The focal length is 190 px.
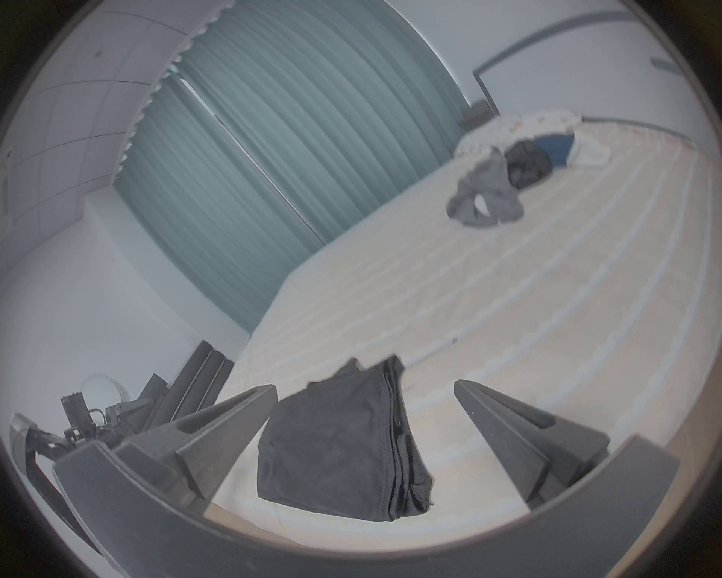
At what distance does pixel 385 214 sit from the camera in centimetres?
102.9

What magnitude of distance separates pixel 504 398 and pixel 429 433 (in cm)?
19.3

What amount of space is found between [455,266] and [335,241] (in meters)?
1.06

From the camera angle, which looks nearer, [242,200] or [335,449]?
[335,449]

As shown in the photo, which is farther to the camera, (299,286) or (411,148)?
(411,148)

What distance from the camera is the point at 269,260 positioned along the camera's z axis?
1.80 m

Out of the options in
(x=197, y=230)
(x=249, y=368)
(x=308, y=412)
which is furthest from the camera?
(x=197, y=230)

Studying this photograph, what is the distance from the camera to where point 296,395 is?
37.3cm

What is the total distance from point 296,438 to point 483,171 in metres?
0.71

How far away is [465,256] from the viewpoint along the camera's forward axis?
38.3 centimetres

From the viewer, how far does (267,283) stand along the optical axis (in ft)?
6.38

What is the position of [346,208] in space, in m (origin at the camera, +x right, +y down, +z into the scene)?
(-0.123, -0.674, 1.556)

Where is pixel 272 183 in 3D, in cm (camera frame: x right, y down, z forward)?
(-72.9, -87.4, 141.0)

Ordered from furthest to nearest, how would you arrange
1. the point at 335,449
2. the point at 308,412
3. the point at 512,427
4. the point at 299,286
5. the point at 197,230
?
the point at 197,230 > the point at 299,286 > the point at 308,412 > the point at 335,449 > the point at 512,427

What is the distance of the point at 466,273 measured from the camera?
349 mm

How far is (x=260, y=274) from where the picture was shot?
74.12 inches

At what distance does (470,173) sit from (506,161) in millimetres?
107

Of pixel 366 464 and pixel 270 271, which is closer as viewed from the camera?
pixel 366 464

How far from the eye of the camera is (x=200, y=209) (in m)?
1.47

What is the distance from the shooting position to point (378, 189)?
4.824ft

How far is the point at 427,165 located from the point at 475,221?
128.5 centimetres

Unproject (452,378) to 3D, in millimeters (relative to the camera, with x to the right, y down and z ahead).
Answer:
(123, 119, 235)

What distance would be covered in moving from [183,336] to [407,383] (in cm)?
271.1
